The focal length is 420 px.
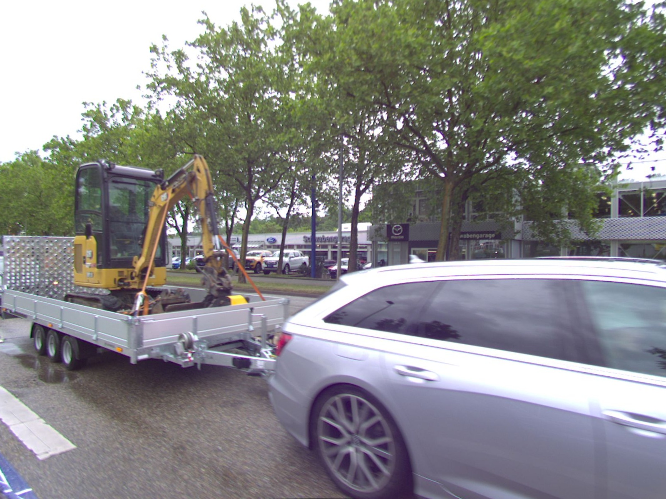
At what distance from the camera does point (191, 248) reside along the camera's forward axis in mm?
4541

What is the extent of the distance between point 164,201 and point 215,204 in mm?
1012

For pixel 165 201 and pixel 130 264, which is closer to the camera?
pixel 165 201

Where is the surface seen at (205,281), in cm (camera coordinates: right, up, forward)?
(-147, -36, 471)

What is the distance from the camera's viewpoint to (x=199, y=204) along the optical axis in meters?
4.90

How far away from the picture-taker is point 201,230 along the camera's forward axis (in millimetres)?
4854

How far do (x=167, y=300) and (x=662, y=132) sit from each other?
15.4m

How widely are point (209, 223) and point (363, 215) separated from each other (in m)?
23.7

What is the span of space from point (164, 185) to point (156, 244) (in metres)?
1.05

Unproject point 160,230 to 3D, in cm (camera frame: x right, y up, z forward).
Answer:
(-242, 25, 573)

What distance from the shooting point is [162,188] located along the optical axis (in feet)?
18.2

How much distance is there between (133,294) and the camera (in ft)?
19.7

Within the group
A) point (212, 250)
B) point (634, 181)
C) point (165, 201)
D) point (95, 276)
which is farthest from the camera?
point (634, 181)

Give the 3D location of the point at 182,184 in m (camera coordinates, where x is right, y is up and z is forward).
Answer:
(-1.91, 0.79, 5.17)

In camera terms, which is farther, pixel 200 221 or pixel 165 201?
pixel 165 201

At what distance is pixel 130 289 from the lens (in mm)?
5889

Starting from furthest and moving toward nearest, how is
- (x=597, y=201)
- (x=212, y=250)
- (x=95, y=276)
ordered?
(x=597, y=201)
(x=95, y=276)
(x=212, y=250)

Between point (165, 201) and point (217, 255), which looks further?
point (165, 201)

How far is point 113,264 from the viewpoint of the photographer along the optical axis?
5.86 metres

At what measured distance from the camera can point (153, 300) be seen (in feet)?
20.5

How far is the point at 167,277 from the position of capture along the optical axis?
6.66 m

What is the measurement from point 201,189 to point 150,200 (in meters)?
0.99

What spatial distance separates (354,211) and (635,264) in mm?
22965
